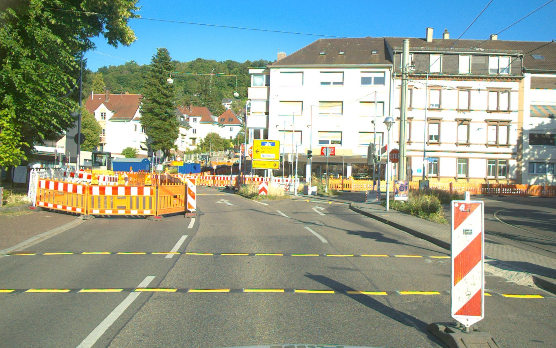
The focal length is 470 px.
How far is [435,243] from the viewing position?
36.1 feet

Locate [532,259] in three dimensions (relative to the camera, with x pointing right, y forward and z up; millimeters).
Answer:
(4543, 8486, -1529)

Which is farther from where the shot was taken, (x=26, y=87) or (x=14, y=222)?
(x=26, y=87)

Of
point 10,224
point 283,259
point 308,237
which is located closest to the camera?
point 283,259

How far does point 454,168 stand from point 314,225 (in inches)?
1474

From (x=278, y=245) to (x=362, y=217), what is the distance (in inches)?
311

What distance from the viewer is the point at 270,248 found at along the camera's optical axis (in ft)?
31.4

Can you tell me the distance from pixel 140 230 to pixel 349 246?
5495mm

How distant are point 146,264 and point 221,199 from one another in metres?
18.4

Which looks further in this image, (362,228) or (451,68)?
(451,68)

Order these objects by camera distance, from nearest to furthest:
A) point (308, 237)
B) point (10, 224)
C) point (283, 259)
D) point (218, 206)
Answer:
point (283, 259), point (308, 237), point (10, 224), point (218, 206)

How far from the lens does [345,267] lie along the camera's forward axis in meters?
7.83

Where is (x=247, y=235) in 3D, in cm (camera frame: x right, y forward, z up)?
(-85, 1124, -148)

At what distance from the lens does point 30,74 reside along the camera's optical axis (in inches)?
633

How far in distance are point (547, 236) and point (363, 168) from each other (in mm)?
38958

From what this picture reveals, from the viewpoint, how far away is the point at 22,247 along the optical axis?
9.61 metres

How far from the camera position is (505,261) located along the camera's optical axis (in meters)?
8.18

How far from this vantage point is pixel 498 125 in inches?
1878

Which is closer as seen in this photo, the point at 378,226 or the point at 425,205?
the point at 378,226

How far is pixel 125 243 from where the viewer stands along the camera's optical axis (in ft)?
33.0

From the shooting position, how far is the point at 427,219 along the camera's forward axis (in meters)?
15.7

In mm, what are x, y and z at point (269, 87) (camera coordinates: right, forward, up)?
(-1471, 50854, 8713)

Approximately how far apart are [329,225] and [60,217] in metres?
8.38
